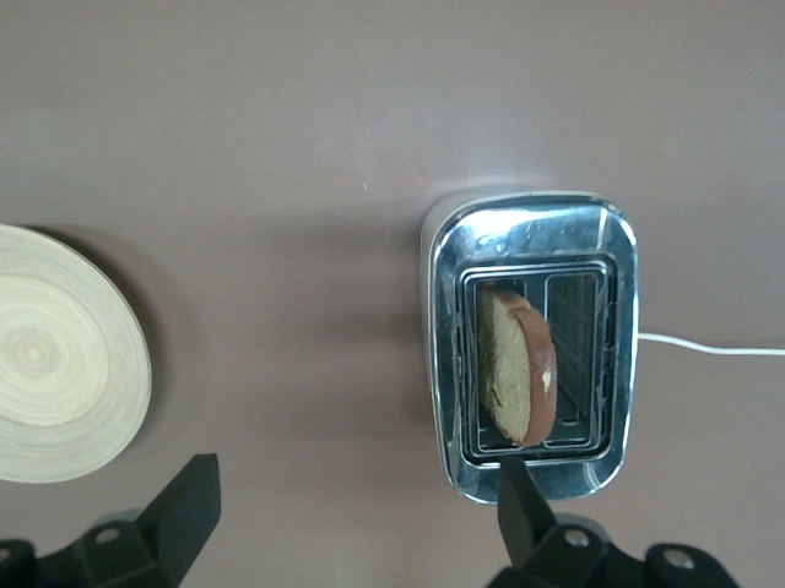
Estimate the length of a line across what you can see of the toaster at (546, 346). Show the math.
Actual size ~ 15.8 cm
Edge pixels: (426, 346), (635, 346)
Size in the image = 635 - 426 = 209 px
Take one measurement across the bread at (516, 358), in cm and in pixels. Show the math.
Actual size ~ 10.8 cm
Edge pixels: (515, 293), (519, 445)
Size in the image = sqrt((519 - 515)**2 + (445 - 293)**2) = 152 px
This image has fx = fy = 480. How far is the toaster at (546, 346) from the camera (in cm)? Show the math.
Distance = focal length * actual size / size in the image = 480 * 15.8 / 209 = 36.3 cm
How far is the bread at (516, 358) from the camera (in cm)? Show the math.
Distance = focal length * actual size / size in the image = 480 * 10.8 / 152 = 34.1 cm
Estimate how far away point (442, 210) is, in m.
0.430
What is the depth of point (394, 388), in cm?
56.1
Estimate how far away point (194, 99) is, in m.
0.488
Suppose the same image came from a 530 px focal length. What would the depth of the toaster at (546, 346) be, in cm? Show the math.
Distance = focal length * actual size / size in the image = 530 * 15.8 / 209 = 40.1 cm
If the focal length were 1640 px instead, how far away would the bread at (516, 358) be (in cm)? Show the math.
Distance = focal length * actual size / size in the image = 1640 * 10.8 / 152 = 116.5 cm
